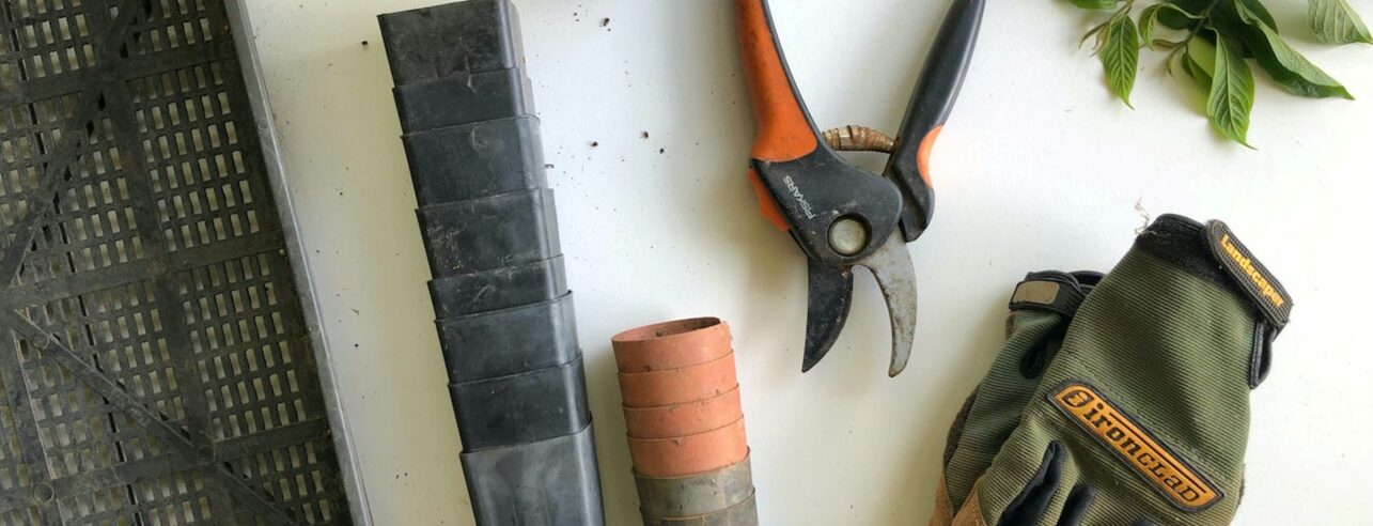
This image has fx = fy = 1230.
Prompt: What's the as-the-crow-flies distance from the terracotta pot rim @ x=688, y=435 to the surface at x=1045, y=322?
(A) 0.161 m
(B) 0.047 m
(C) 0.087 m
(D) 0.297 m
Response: (A)

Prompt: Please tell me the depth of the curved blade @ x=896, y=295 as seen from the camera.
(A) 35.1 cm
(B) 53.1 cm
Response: (B)

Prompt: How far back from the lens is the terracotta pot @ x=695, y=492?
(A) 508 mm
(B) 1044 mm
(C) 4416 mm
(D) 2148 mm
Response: (A)

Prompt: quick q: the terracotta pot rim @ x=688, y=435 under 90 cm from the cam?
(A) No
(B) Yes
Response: (B)

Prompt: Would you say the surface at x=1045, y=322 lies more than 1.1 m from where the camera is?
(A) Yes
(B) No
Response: (B)

